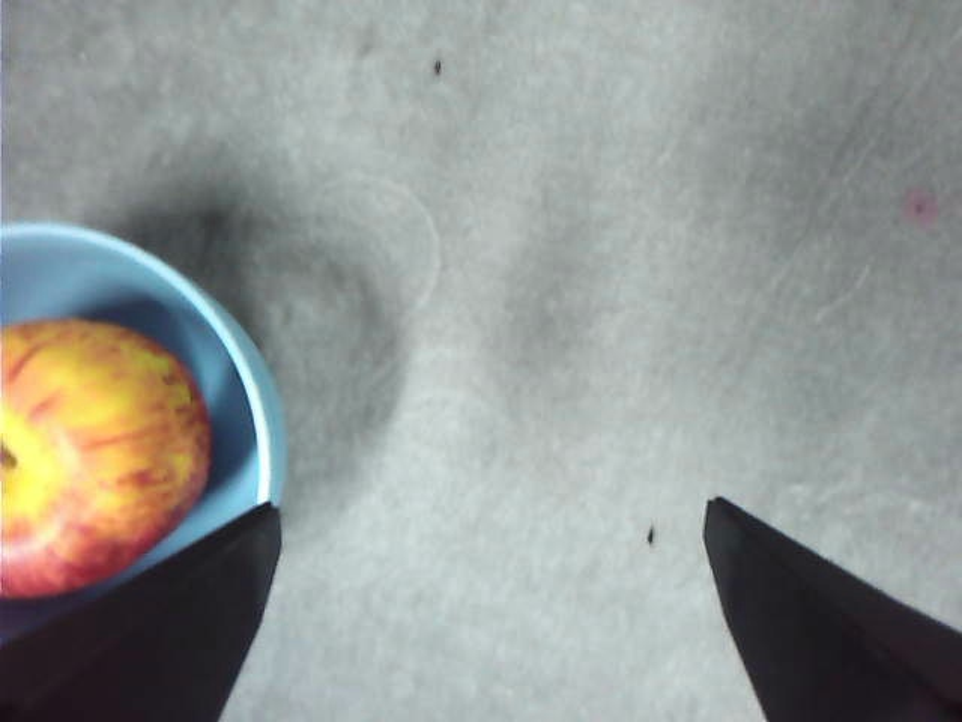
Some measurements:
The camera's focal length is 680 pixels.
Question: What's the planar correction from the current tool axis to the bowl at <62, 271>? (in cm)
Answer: It's 12.6 centimeters left and 2.4 centimeters up.

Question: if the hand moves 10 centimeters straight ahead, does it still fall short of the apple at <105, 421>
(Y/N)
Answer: N

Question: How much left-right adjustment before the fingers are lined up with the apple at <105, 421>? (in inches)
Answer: Close to 3.7 inches left.

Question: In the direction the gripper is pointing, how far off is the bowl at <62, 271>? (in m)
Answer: Close to 0.089 meters.

